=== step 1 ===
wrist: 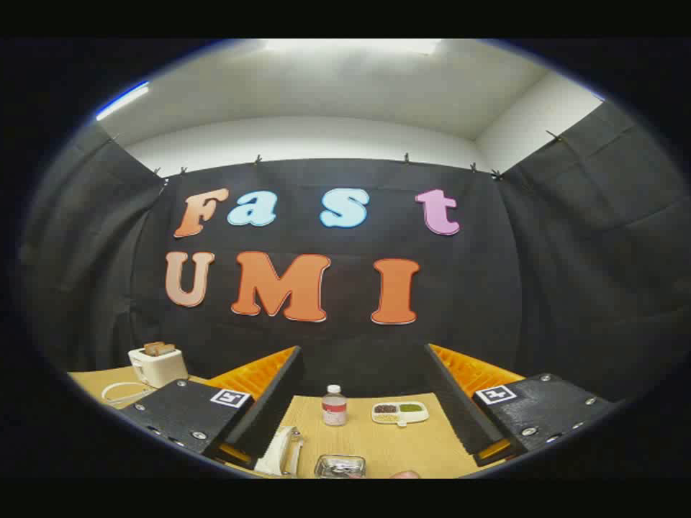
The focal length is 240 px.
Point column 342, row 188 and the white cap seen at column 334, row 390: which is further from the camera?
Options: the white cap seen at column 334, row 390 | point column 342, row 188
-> point column 342, row 188
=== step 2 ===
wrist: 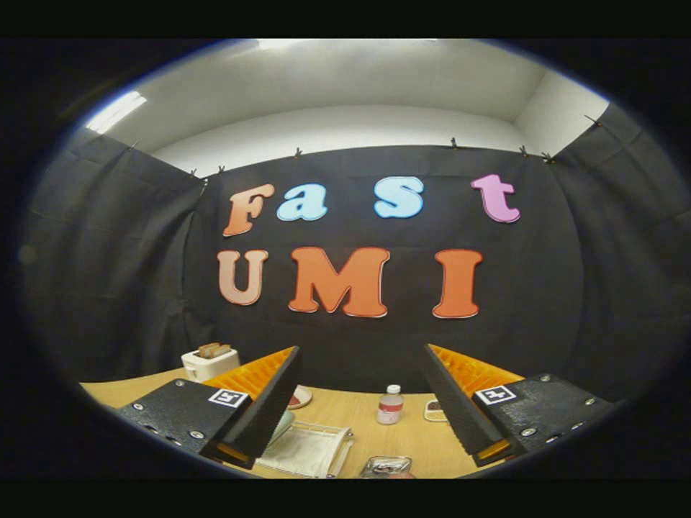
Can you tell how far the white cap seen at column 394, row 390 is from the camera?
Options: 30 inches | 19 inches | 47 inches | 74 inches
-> 19 inches
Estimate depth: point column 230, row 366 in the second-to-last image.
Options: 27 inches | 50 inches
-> 27 inches
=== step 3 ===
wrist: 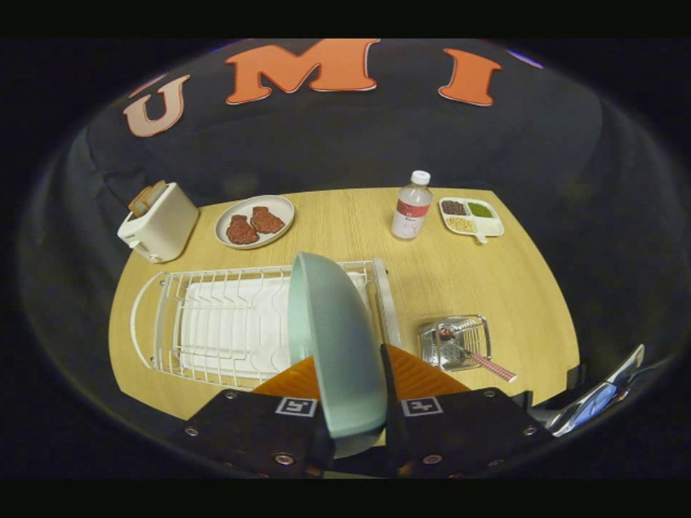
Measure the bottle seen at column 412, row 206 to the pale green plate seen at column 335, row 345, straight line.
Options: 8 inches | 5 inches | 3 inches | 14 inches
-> 14 inches
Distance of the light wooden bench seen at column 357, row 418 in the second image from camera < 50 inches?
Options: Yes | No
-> Yes
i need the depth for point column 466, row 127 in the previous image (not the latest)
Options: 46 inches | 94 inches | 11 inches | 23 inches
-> 46 inches
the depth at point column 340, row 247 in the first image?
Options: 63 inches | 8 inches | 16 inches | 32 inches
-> 32 inches
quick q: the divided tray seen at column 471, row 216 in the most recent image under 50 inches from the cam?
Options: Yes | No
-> Yes
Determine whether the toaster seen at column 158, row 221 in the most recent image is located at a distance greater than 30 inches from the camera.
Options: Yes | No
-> No
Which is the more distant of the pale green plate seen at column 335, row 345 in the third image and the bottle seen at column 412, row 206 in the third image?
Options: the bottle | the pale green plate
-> the bottle
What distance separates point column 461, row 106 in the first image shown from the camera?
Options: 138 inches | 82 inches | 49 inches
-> 49 inches
